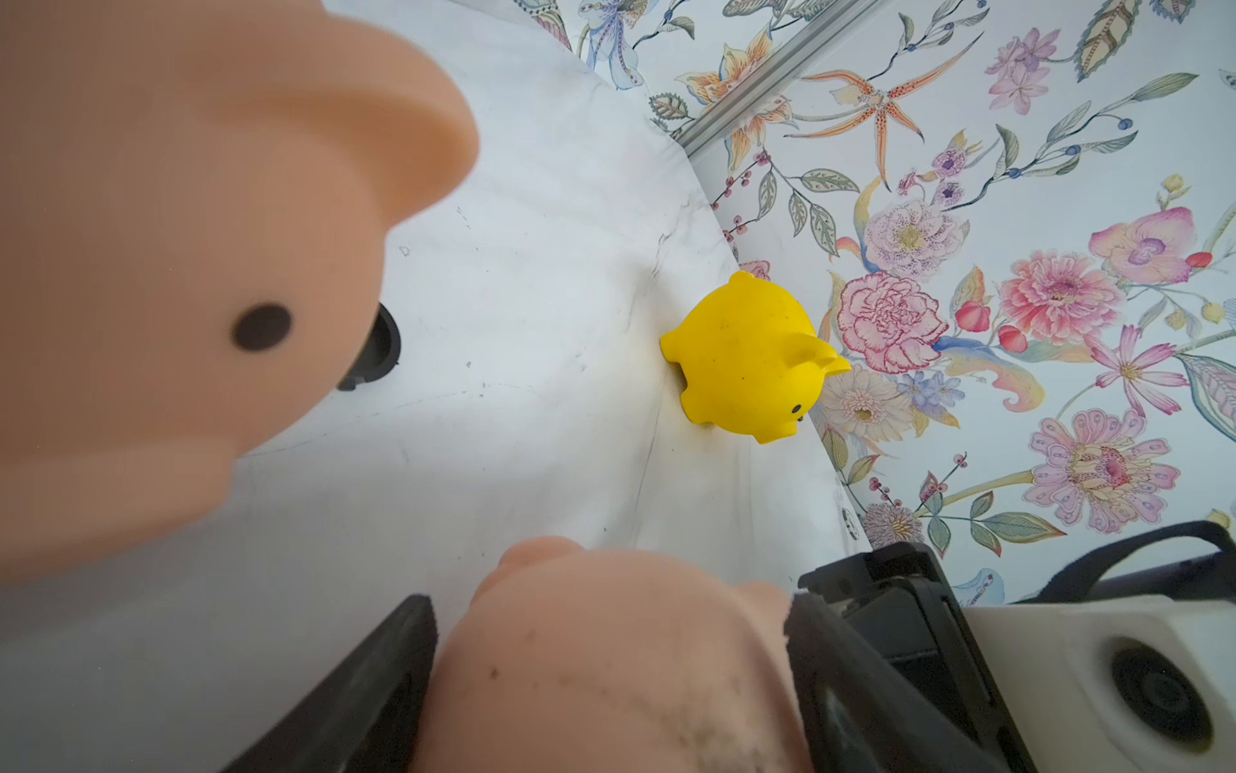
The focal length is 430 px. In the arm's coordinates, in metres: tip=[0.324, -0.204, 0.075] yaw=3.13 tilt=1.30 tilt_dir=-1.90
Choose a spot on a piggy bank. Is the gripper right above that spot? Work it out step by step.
Piggy bank: pixel (749, 350)
Going straight down, the gripper lands at: (439, 659)
Error right in the picture ≈ 0.147 m
Error up in the picture ≈ 0.179 m
Picture right, in the arm's axes = (cos(yaw), sin(yaw)) = (cos(3.13), sin(3.13)) = (-1.000, 0.012)
Picture up, in the arm's axes = (-sin(yaw), cos(yaw)) = (-0.012, -1.000)
Move = error right * picture right + error up * picture up = 0.147 * (-1.000, 0.012) + 0.179 * (-0.012, -1.000) = (-0.149, -0.177) m
Goal = tip + move = (0.324, -0.204) + (-0.149, -0.177) = (0.175, -0.381) m
Distance to move = sqrt((-0.149)^2 + (-0.177)^2) = 0.231 m
Lined up (within 0.02 m)? 0.231 >= 0.02, so no
